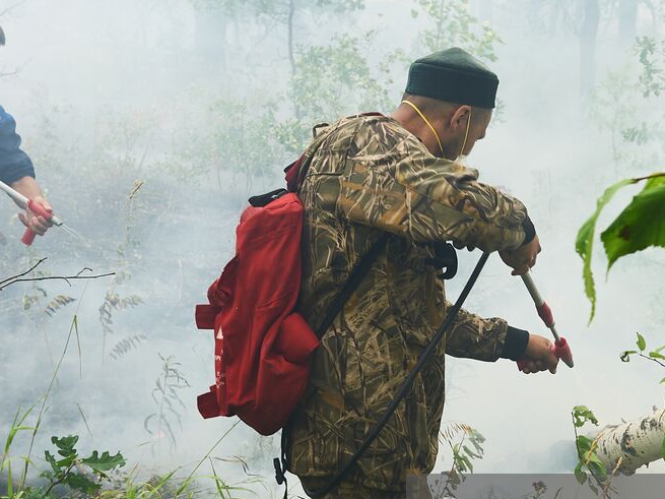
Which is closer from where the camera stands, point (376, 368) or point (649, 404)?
point (376, 368)

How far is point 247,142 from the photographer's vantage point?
254 inches

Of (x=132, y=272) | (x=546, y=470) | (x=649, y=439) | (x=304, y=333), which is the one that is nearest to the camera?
(x=304, y=333)

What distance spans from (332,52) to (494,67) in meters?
1.38

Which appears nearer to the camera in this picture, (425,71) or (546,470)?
(425,71)

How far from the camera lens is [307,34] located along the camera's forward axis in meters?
6.51

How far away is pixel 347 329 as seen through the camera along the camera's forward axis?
6.98ft

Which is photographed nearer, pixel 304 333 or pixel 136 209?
pixel 304 333

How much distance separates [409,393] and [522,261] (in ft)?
1.50

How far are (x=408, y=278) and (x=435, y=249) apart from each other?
0.34ft

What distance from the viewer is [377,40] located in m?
6.38

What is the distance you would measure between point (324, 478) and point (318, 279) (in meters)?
0.51

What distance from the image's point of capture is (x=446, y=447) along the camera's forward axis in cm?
556

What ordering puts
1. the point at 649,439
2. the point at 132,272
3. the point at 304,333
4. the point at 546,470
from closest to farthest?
the point at 304,333 → the point at 649,439 → the point at 546,470 → the point at 132,272

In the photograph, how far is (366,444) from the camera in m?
2.09

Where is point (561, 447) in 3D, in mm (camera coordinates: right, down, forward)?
(1490, 1285, 5260)

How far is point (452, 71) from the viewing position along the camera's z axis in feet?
7.45

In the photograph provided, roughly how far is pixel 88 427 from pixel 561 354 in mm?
3451

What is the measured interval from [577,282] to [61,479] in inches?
175

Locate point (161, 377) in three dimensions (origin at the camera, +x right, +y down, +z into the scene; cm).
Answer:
(-110, 84, 555)

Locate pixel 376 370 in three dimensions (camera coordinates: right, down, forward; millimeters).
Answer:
(114, 309, 2119)

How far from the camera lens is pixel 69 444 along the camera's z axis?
216cm

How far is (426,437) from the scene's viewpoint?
223 centimetres
